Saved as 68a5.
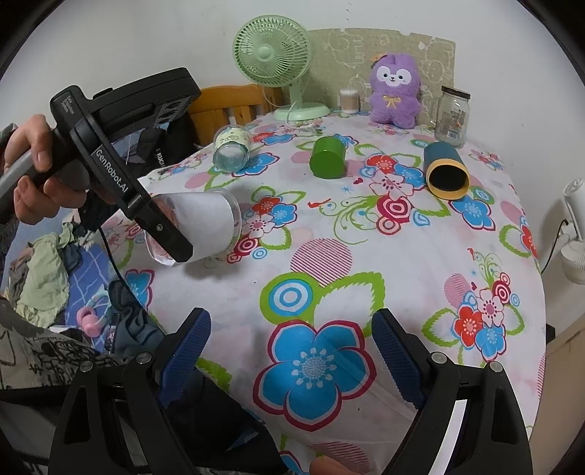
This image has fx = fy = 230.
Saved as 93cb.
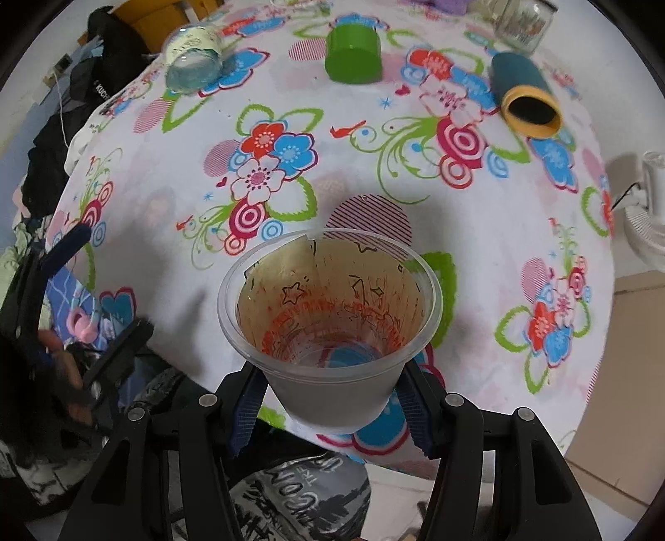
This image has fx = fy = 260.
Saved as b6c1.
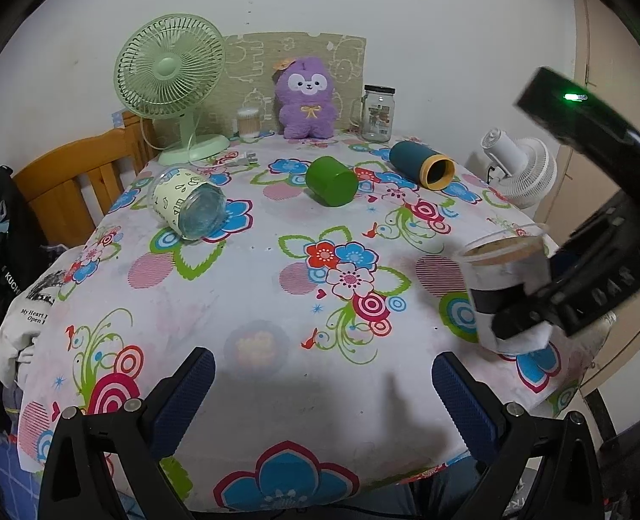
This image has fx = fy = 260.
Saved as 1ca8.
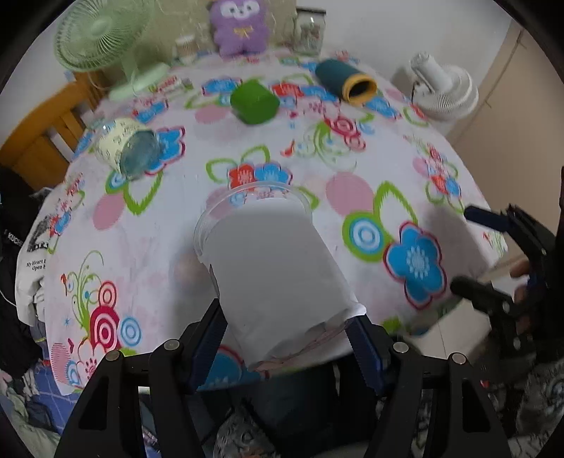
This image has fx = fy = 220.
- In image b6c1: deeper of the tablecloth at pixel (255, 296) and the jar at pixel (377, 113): the jar
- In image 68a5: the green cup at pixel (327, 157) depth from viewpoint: 288mm
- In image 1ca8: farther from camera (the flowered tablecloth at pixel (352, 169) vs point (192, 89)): point (192, 89)
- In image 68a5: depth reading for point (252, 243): 245mm
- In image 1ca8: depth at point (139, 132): 177mm
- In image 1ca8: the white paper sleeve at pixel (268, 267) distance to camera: 86mm
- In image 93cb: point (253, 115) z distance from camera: 183mm
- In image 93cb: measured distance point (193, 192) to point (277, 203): 75mm
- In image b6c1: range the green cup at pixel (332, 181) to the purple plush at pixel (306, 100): 355mm
